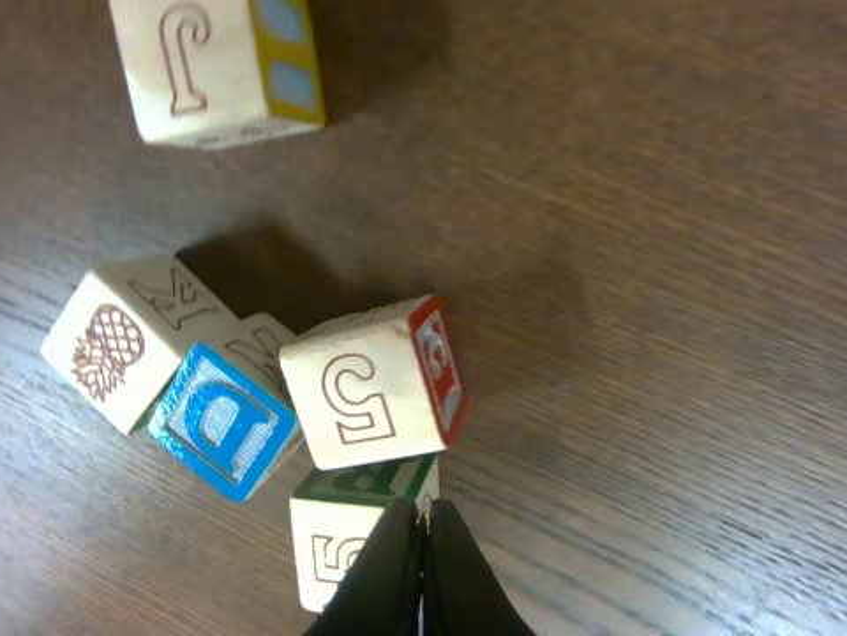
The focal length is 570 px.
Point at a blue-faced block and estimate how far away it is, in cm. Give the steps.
Pixel: (221, 423)
Edges: (171, 382), (274, 462)
Apparent span = sqrt((274 - 171)**2 + (462 - 382)**2) = 130 px
True span ~ 3.0 cm
Distance from the camera = focal length * true span / apparent span = 570 * 3.0 / 130 = 13.2 cm
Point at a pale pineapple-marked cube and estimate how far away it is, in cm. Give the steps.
Pixel: (143, 308)
Edges: (75, 388), (191, 272)
Apparent span = sqrt((191 - 75)**2 + (388 - 272)**2) = 164 px
True span ~ 4.0 cm
Distance from the camera = focal length * true span / apparent span = 570 * 4.0 / 164 = 13.9 cm
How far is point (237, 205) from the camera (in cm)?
15.1
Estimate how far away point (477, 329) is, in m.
0.143
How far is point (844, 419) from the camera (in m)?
0.128
